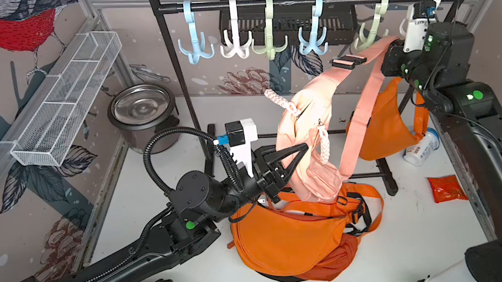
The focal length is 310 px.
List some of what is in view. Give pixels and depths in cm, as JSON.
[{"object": "red snack packet", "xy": [444, 188], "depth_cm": 94.5}]
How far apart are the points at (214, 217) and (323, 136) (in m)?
0.228
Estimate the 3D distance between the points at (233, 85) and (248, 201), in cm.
78.4
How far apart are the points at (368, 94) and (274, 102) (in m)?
0.299
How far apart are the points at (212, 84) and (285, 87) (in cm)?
29.3
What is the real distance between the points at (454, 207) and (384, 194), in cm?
20.8
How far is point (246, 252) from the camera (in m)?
0.766
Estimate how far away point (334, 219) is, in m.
0.827
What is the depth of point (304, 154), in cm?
54.1
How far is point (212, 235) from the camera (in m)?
0.513
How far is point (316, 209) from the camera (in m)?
0.909
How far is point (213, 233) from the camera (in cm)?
51.0
